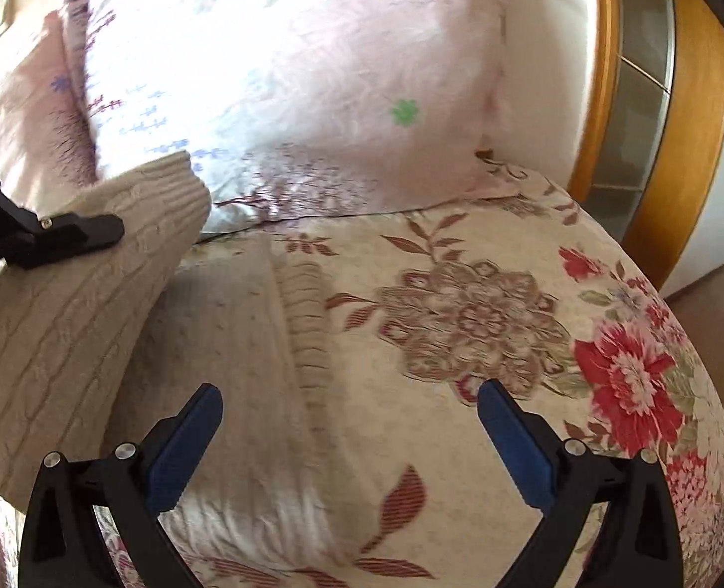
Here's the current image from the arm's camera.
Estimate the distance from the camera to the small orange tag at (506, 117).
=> I can't find the small orange tag in this picture.
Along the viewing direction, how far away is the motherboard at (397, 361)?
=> I can't tell, because I don't see any motherboard.
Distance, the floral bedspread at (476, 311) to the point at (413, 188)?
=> approx. 5.1 in
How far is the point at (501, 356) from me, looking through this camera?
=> approx. 7.4 in
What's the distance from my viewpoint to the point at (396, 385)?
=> approx. 6.8 in
